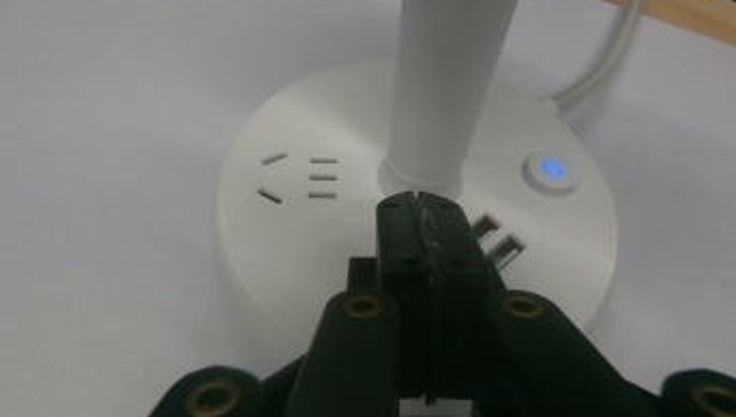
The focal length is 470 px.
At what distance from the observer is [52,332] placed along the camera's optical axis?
0.132m

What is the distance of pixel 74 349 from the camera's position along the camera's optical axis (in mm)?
129

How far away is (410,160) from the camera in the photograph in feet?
0.322

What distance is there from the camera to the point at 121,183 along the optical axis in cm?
16.4

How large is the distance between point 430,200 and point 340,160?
4.1cm

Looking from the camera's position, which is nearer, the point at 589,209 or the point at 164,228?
the point at 589,209

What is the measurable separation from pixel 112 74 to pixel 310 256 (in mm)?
141

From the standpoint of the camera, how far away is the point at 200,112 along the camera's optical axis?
0.187m

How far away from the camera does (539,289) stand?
11.7 cm

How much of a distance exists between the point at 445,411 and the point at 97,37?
0.213 m

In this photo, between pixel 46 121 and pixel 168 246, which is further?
pixel 46 121

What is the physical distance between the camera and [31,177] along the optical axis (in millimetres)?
163

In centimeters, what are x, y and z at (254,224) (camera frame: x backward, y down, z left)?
(-12.3, 0.4, 3.0)

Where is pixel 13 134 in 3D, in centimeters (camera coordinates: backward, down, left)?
(-17.4, -2.8, 13.3)

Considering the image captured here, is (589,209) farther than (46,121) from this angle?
No

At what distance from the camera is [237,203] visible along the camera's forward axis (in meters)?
0.126

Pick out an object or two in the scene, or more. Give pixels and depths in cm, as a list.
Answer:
- lit blue button [552,166]: 13.8 cm
- white stem [451,69]: 8.5 cm

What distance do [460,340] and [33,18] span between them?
248 millimetres
